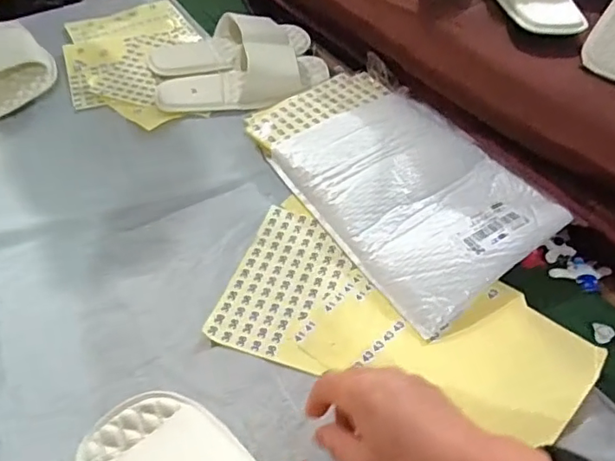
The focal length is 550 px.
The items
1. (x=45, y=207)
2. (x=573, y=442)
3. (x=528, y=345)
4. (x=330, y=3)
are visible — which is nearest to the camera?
(x=573, y=442)

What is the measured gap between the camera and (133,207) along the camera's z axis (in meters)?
0.594

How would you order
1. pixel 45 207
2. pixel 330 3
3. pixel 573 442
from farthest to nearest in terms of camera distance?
pixel 330 3, pixel 45 207, pixel 573 442

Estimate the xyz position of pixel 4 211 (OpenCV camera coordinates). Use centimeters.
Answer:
(-32.9, -2.1, 59.6)

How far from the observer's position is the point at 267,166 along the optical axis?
0.626 metres

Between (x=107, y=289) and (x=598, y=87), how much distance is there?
1.732ft

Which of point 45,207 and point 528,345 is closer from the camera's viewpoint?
point 528,345

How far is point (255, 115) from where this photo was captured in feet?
2.156

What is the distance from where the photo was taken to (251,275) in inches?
20.96

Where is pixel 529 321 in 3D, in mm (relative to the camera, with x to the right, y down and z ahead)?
(195, 80, 482)

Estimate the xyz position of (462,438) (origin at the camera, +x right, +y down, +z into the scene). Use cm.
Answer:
(9.2, 12.5, 32.8)

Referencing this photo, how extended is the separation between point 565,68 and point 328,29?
0.320 meters

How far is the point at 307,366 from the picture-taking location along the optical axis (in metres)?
0.463

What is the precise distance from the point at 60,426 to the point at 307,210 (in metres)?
0.303

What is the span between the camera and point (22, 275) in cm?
53.7

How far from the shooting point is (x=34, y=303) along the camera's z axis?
0.513m

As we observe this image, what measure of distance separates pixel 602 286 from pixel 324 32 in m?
0.488

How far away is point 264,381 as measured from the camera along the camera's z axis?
0.455 m

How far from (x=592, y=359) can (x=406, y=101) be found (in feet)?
1.165

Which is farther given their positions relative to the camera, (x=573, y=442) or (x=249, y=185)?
(x=249, y=185)

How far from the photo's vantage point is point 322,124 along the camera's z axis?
0.636 metres

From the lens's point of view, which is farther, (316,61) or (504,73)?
(316,61)

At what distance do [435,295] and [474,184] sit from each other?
14.3 cm
